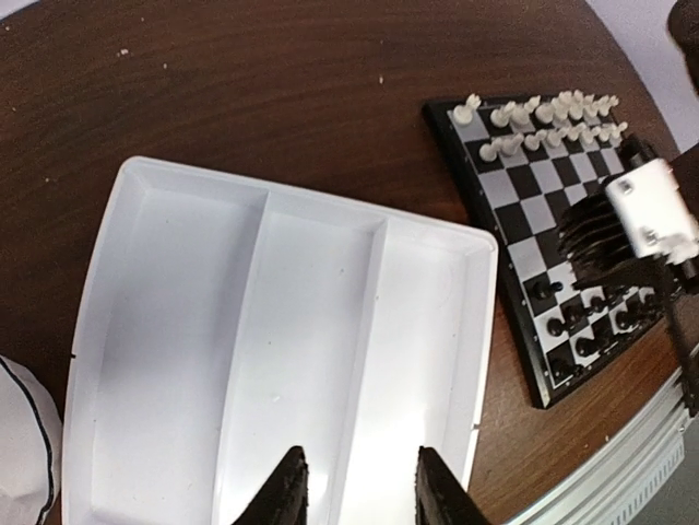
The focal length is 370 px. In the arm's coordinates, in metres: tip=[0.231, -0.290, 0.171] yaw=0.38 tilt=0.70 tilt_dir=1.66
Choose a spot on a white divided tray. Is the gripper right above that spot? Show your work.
White divided tray: at (260, 317)
Going straight down, the gripper lands at: (309, 404)
Error right in the image ≈ -0.035 m
Error up in the image ≈ 0.058 m
Image right, in the arm's axes = (cos(yaw), sin(yaw)) = (cos(0.38), sin(0.38)) = (0.929, 0.371)
Image up, in the arm's axes = (-sin(yaw), cos(yaw)) = (-0.371, 0.929)
Move = error right × image right + error up × image up = -0.035 × (0.929, 0.371) + 0.058 × (-0.371, 0.929) = (-0.054, 0.041) m
New position = tip + move = (0.231, -0.290) + (-0.054, 0.041) = (0.177, -0.249) m
Length of the move = √((-0.054)² + 0.041²) = 0.068 m
Lined up (within 0.02 m)? 0.068 ≥ 0.02, so no
